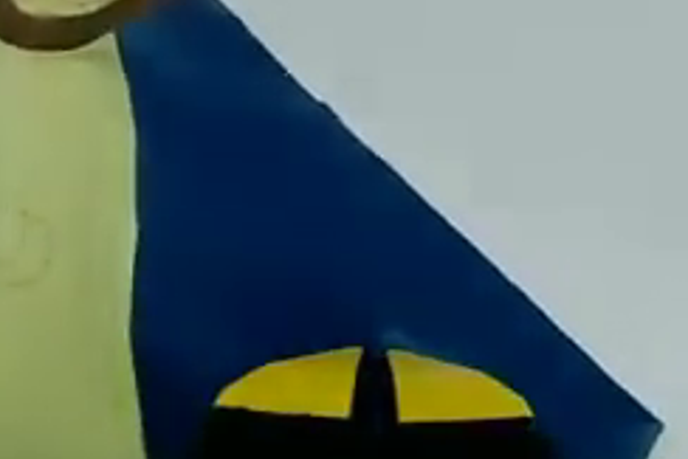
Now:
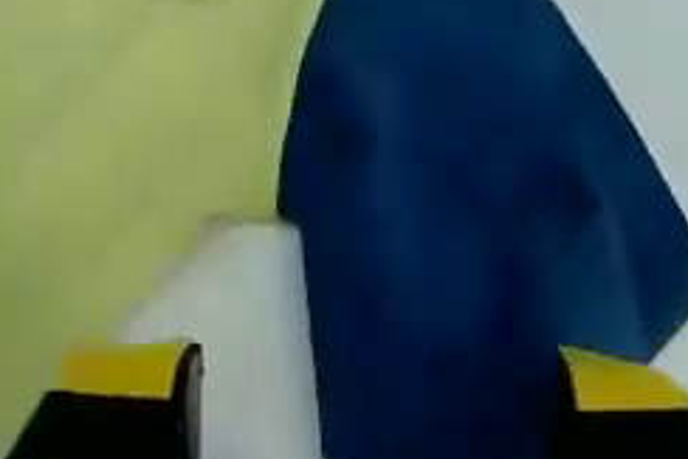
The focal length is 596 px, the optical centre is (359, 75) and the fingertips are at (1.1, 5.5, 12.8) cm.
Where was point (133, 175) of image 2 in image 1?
out of view
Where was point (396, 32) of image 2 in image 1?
[217, 256]
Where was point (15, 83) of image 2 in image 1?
out of view
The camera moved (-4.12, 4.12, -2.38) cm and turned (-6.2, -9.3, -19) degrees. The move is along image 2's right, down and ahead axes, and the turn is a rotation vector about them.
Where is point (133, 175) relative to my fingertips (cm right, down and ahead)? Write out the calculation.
Match in image 1: out of view, so can't triangulate
Depth ~ 17.8 cm
Right of the camera ~ -7.2 cm
Down from the camera ~ 3.2 cm
Offset = (right, down, depth) - fingertips = (-7.2, 3.2, 17.8) - (1.1, 5.5, 12.8) = (-8.3, -2.3, 5.0) cm
If I closed now, would that point be between the fingertips? no
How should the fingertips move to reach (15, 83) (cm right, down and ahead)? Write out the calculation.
Match in image 1: out of view, so can't triangulate
Depth ~ 20.1 cm
Right of the camera ~ -13.2 cm
Down from the camera ~ 0.3 cm
Offset = (right, down, depth) - fingertips = (-13.2, 0.3, 20.1) - (1.1, 5.5, 12.8) = (-14.3, -5.2, 7.3) cm
If I closed now, would that point be between the fingertips? no
